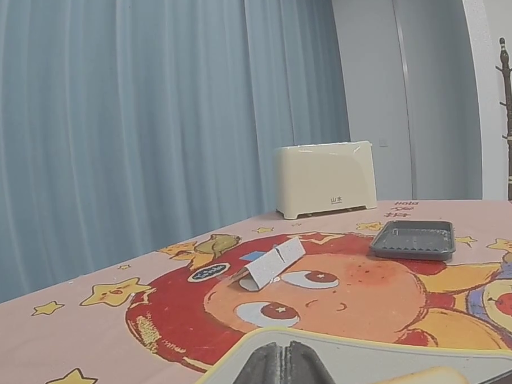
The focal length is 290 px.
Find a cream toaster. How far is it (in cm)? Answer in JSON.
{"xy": [317, 179], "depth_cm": 64.5}
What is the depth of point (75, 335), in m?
0.216
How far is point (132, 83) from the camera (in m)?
0.951
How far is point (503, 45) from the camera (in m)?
1.802
